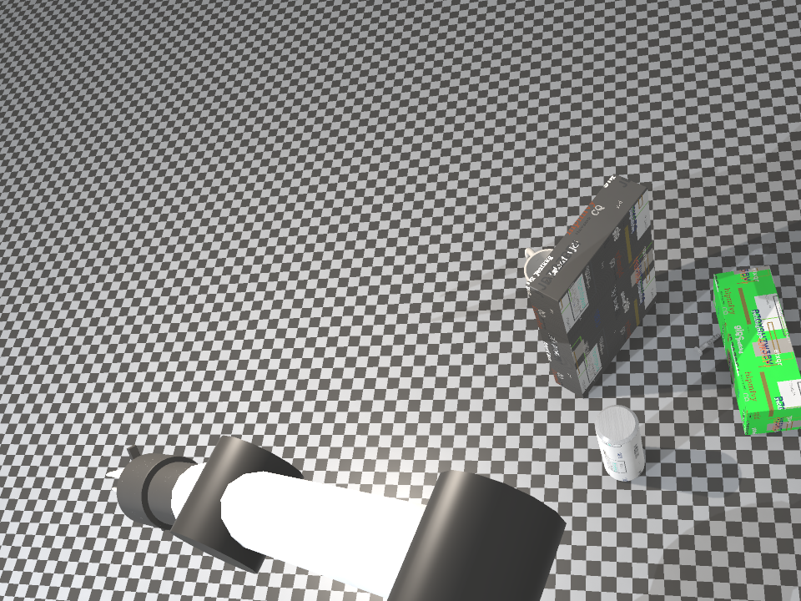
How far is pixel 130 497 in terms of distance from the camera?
905 mm

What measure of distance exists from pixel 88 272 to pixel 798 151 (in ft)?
4.162

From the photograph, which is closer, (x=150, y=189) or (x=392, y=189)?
(x=392, y=189)

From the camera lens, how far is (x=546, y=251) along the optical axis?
1.278m

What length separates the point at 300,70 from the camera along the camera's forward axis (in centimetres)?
180.3

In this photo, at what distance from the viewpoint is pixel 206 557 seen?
1281 mm

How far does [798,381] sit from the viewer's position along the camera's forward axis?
1.095m

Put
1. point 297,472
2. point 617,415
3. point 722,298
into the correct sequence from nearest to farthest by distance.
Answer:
point 297,472 → point 617,415 → point 722,298

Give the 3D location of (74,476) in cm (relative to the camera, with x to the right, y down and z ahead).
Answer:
(-53.3, 28.7, 142.5)

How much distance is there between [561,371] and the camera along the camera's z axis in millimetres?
1215

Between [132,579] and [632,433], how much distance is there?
2.506ft

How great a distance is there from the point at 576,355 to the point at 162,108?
45.03 inches

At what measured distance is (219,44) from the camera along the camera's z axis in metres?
1.930

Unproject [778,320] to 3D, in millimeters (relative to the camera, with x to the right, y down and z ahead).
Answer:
(496, 26, 1146)

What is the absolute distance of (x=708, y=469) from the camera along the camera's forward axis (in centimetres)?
114.1

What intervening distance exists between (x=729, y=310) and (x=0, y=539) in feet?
3.838

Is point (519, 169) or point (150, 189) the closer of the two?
point (519, 169)
